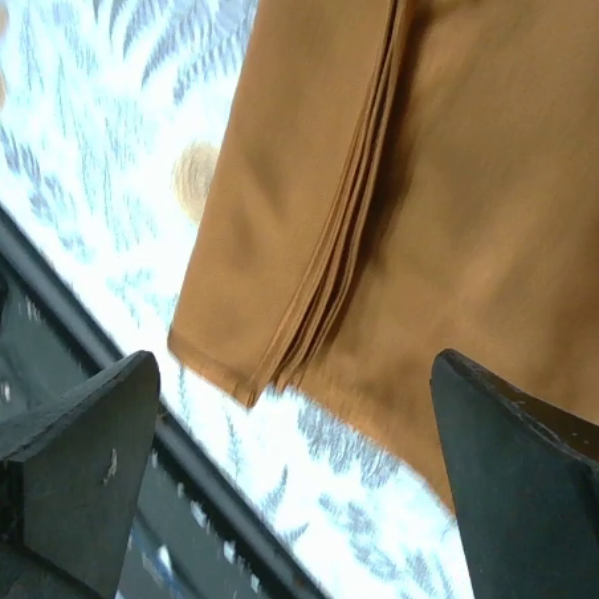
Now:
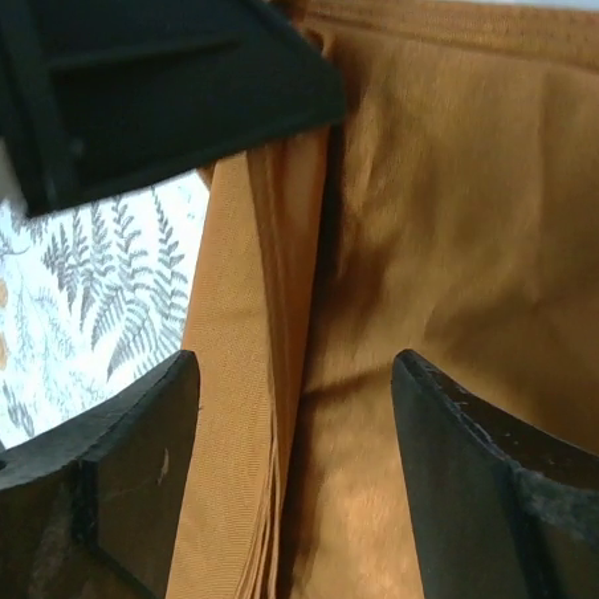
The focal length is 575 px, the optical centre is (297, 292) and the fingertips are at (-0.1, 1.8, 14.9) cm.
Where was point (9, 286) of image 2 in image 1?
[11, 6]
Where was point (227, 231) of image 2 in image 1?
out of view
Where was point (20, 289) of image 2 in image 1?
[26, 6]
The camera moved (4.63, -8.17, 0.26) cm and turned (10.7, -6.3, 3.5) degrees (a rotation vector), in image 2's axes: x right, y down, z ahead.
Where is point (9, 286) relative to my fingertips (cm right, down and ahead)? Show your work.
In image 1: (11, 6)
Lens distortion: small
With the camera's turn undone = (11, 6) rotated by (-10.7, 6.3, -3.5) degrees = (90, 153)
Parallax in y = 153 − 286 = -133 px
Pixels from centre = 153 − 292 = -139 px
Depth = (focal length × move down − pixels from centre × move ahead) ÷ parallax = (575 × (-8.17) − (-139) × 0.26) ÷ (-133) = (-4697.75 − (-36.14)) ÷ (-133) = -4661.61 ÷ (-133) = 35.0 cm
Right of the camera = (x − centre x) × depth ÷ focal length = (9 − 297) × 35.0 ÷ 575 = -17.5 cm
Down from the camera = (y − centre y) × depth ÷ focal length = (286 − 292) × 35.0 ÷ 575 = -0.4 cm
Offset = (right, down, depth) − fingertips = (-17.5, -0.4, 35.0) − (-0.1, 1.8, 14.9) = (-17.4, -2.2, 20.1) cm
If I closed now, would that point be between the fingertips? no
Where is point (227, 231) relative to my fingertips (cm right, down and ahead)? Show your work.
In image 1: out of view, so can't triangulate
Depth ≈ 18.9 cm
Right of the camera = (x − centre x) × depth ÷ focal length = (227 − 297) × 18.9 ÷ 575 = -2.3 cm
Down from the camera = (y − centre y) × depth ÷ focal length = (231 − 292) × 18.9 ÷ 575 = -2.0 cm
Offset = (right, down, depth) − fingertips = (-2.3, -2.0, 18.9) − (-0.1, 1.8, 14.9) = (-2.2, -3.8, 4.0) cm
If I closed now, would that point be between the fingertips? no
